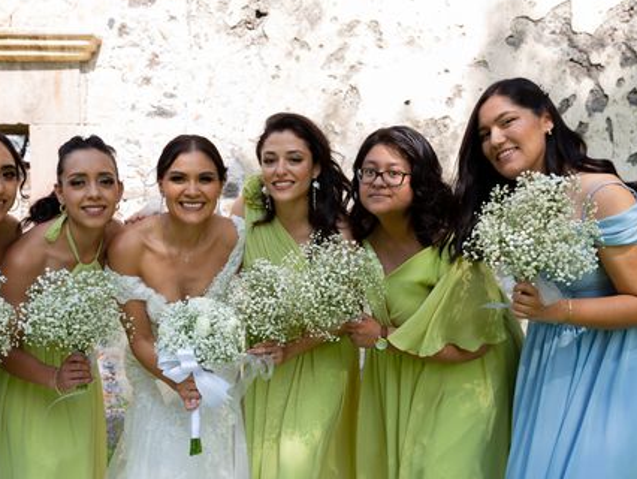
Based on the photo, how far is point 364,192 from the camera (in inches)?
137

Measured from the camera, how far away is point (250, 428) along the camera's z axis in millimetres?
3630

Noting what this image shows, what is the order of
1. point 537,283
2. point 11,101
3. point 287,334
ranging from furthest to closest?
point 11,101 → point 287,334 → point 537,283

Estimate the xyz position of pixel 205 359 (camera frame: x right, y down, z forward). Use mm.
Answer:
(-463, 493, 3172)

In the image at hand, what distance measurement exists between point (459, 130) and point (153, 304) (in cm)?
422

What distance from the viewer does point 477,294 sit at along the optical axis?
337 centimetres

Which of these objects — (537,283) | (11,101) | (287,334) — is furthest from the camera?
(11,101)

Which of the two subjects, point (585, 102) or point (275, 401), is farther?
point (585, 102)

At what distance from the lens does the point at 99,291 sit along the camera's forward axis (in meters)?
3.16

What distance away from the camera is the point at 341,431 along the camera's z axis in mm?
3742

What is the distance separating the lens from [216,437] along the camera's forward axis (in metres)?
3.59

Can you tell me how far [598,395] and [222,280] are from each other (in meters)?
1.69

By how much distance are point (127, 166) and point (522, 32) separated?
12.0 feet

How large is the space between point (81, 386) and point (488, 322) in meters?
1.77

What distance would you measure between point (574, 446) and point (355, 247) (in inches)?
48.0

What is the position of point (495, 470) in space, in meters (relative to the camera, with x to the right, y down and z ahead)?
(0.76, 1.00, 3.35)

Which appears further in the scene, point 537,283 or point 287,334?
point 287,334

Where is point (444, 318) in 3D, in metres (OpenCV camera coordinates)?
(0.53, 0.33, 3.28)

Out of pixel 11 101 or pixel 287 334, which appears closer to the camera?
pixel 287 334

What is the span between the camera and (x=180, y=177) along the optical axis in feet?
11.3

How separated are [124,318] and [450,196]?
5.10 ft

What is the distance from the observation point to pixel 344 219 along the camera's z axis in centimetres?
375

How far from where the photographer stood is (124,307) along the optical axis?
351cm
